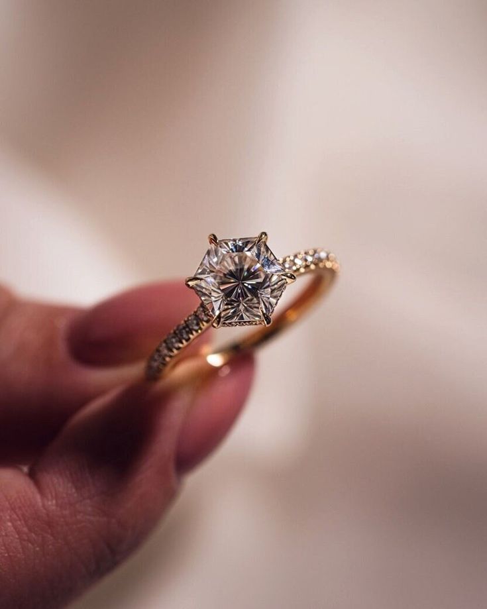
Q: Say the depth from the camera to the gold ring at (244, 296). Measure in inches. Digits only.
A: 3.3
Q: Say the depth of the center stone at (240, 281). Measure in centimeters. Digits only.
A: 8.5
